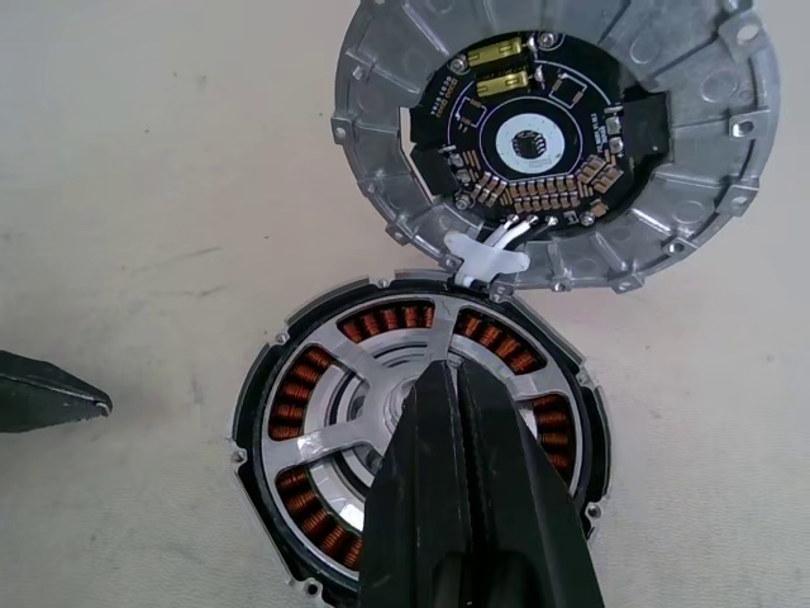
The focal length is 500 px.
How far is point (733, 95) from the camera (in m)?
0.09
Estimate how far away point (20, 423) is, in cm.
13.0
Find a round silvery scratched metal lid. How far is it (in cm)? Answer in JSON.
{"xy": [611, 123], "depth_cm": 10.1}
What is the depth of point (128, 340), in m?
0.17
